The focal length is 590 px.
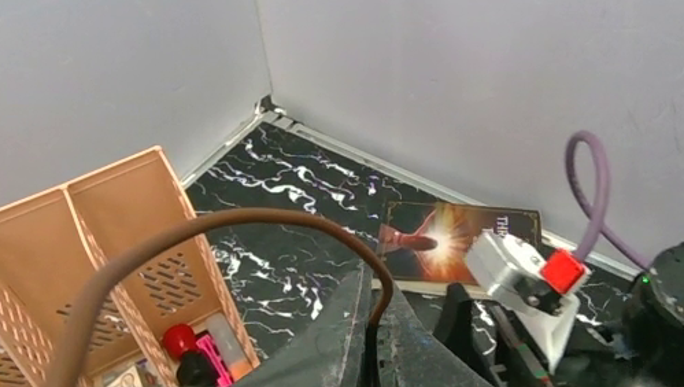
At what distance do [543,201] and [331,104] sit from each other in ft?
1.141

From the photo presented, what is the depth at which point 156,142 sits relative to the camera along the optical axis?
832 mm

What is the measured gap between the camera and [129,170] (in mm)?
515

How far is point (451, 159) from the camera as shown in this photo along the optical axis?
0.829 m

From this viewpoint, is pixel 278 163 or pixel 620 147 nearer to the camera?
pixel 620 147

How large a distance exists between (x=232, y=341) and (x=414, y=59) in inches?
16.01

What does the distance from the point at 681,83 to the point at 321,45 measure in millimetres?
469

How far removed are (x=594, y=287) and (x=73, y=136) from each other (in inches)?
25.70

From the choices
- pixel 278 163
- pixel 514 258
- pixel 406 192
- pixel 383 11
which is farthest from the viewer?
pixel 278 163

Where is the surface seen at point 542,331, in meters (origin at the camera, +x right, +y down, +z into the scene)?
(0.115, 0.079, 0.331)

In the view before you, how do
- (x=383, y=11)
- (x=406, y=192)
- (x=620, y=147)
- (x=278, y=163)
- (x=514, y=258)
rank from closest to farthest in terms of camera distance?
(x=514, y=258) → (x=620, y=147) → (x=383, y=11) → (x=406, y=192) → (x=278, y=163)

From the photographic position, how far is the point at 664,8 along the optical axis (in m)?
0.528

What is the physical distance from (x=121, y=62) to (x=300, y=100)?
29.8cm

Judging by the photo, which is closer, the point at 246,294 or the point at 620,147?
the point at 620,147

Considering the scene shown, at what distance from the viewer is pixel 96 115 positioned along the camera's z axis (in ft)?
2.409

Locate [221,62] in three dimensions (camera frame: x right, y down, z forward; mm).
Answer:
(-171, -188, 868)

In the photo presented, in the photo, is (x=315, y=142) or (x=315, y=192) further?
(x=315, y=142)

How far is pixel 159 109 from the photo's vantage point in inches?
31.94

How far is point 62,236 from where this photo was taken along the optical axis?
522 mm

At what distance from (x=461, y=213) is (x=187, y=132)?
0.407 m

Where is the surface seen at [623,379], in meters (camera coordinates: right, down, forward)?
(0.172, 0.114, 0.348)

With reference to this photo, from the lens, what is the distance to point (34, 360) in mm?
495

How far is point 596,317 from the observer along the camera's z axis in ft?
2.230
